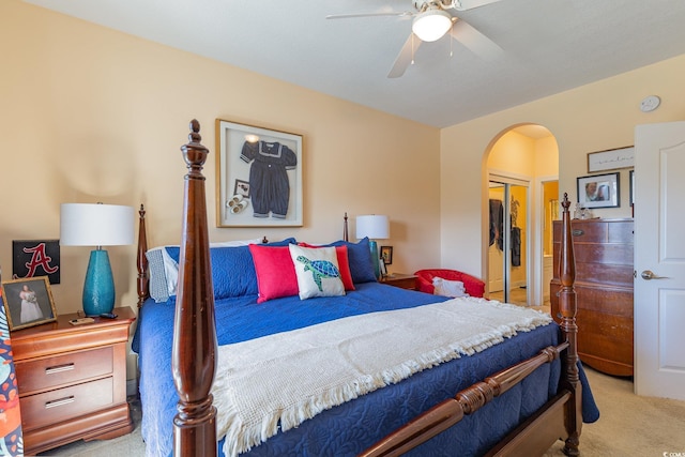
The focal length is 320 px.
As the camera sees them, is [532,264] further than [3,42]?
Yes

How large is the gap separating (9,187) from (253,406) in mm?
2230

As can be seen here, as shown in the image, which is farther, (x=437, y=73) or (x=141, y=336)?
(x=437, y=73)

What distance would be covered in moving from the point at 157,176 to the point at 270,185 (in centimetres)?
89

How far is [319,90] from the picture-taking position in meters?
3.19

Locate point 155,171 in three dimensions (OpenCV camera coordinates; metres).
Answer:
(-1.40, -0.43, 2.37)

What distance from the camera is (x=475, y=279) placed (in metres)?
3.79

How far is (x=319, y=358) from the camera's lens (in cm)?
104

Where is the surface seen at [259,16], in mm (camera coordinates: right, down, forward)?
(-546, -1395, 2078)

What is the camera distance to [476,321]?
4.87ft

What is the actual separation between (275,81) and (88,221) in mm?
1960

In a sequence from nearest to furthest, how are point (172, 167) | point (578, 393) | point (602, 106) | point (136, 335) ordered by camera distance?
point (578, 393) → point (136, 335) → point (172, 167) → point (602, 106)

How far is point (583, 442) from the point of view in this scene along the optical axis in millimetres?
1784

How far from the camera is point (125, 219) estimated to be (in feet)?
6.12

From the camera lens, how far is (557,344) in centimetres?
163

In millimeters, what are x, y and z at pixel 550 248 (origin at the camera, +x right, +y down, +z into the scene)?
(3545, 346, 5375)

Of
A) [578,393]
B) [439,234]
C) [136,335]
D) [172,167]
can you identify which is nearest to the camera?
[578,393]

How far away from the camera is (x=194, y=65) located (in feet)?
8.34

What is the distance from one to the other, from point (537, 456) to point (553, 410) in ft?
0.72

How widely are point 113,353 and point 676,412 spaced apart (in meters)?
3.53

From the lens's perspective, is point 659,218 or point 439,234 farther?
point 439,234

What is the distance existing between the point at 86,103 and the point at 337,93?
210 cm

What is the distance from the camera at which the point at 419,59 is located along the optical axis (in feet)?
8.48
